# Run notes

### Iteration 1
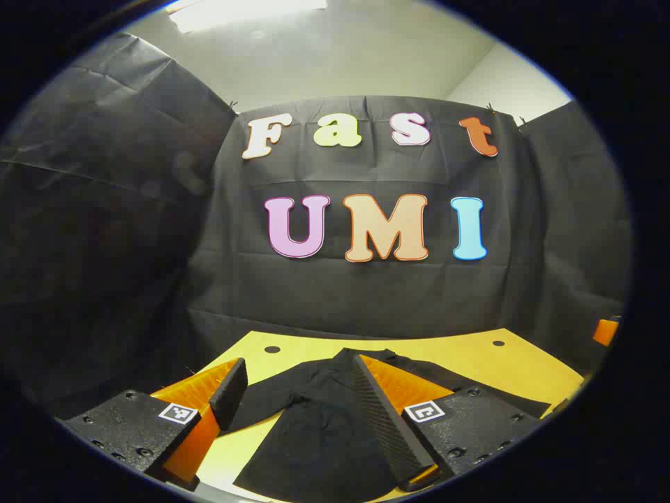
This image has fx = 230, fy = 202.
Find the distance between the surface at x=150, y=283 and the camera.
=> 53.2 centimeters
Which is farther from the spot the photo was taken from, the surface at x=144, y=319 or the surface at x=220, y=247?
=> The surface at x=220, y=247
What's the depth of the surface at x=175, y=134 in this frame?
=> 52.6 centimeters

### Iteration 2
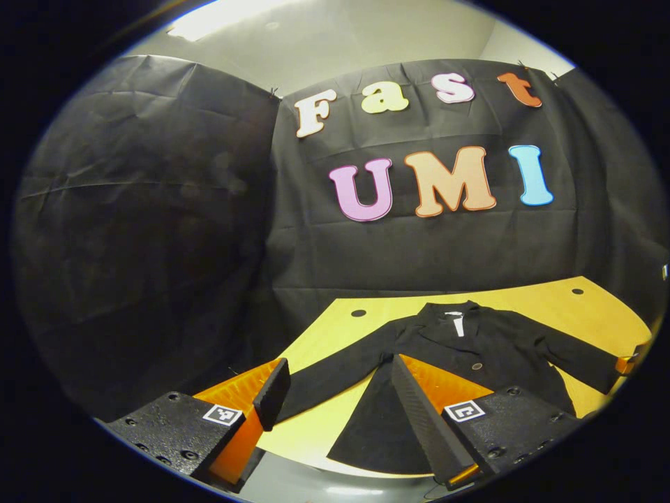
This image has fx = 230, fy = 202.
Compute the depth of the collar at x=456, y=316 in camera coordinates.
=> 38.9 centimeters
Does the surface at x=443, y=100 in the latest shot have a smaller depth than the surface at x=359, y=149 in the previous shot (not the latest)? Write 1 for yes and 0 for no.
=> 1

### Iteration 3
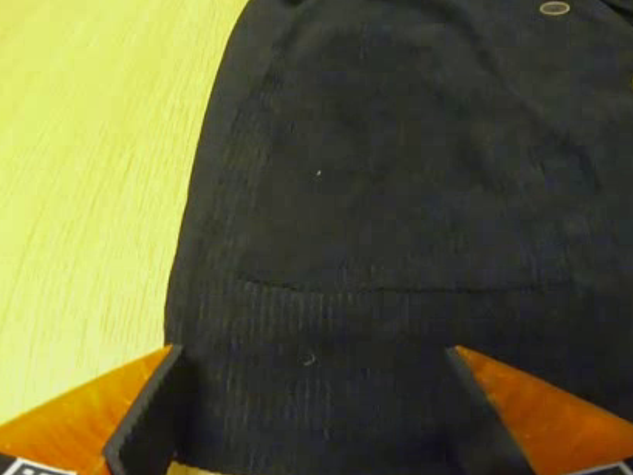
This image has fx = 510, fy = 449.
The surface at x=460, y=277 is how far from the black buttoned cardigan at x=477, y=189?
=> 4.4 centimeters
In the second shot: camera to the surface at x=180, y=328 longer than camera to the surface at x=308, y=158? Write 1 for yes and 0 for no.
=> 0
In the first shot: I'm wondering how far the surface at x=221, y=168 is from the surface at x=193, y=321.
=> 80.9 centimeters
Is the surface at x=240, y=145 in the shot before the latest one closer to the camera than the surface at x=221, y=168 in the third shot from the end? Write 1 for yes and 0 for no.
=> 1
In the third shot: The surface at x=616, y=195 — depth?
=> 17.2 centimeters
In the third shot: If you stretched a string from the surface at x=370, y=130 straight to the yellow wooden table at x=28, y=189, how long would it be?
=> 16.0 centimeters
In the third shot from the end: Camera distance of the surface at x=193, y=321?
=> 78.5 centimeters
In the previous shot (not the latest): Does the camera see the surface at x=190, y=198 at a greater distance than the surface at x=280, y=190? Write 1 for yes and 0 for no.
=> 0
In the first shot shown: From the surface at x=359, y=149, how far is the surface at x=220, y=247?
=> 75.8 centimeters
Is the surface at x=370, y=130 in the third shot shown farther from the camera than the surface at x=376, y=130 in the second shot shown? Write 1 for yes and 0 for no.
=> 0
